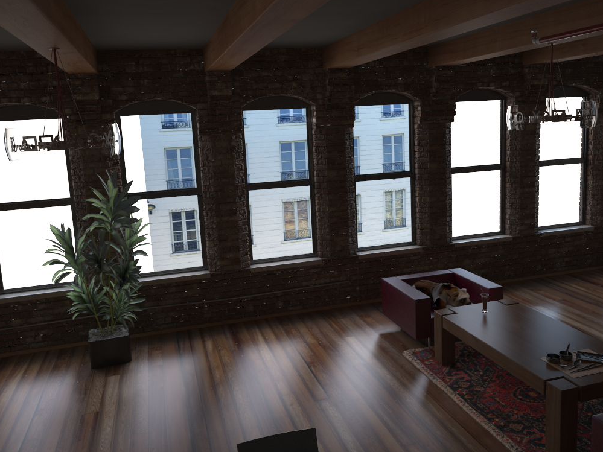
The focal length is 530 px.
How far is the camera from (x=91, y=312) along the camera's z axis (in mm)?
6009

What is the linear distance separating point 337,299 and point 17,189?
4.15 metres

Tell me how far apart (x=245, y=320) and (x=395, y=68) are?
3780mm

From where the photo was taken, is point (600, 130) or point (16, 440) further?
point (600, 130)

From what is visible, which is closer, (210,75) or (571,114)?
(571,114)

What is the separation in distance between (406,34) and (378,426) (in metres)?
3.26

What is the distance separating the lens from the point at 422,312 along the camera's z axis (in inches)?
224

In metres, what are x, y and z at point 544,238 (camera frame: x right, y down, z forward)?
(3.64, 0.19, 8.02)

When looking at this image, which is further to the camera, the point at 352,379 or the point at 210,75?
the point at 210,75

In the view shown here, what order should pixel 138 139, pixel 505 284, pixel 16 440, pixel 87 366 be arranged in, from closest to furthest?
1. pixel 16 440
2. pixel 87 366
3. pixel 138 139
4. pixel 505 284

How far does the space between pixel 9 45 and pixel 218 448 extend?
433 centimetres

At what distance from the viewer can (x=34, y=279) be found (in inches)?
249

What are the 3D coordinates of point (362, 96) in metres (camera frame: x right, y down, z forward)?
(0.78, -1.66, 6.80)

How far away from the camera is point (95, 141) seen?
12.5 feet

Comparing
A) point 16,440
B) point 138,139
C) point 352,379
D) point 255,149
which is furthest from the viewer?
point 255,149

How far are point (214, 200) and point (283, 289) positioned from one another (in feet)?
4.88

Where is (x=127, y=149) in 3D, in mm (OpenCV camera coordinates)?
(-2087, -918, 6366)

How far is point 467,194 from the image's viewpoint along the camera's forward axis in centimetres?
772

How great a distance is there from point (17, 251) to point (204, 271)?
2156 millimetres

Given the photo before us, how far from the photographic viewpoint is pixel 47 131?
366cm

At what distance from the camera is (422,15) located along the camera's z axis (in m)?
4.16

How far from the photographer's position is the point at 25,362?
601 cm

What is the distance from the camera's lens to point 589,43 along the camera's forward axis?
6221 mm
